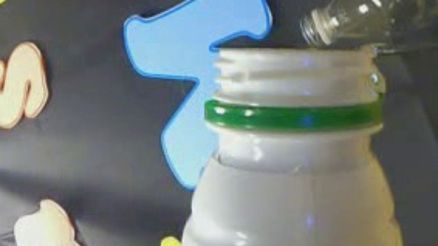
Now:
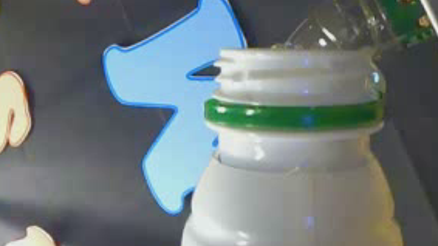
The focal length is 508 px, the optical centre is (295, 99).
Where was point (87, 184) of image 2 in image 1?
[103, 157]
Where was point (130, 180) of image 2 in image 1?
[148, 153]
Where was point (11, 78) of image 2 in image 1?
[28, 49]
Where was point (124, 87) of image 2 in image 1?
[144, 58]
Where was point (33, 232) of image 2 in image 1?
[46, 206]
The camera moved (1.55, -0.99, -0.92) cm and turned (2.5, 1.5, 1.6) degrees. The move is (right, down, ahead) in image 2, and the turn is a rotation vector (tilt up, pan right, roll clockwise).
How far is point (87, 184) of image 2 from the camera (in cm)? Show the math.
Same point in image 1: (103, 157)
Lens distortion: too large to triangulate
Estimated depth ≈ 95.2 cm
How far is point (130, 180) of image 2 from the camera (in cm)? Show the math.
Same point in image 1: (148, 153)
Lens distortion: too large to triangulate
Estimated depth ≈ 91.4 cm
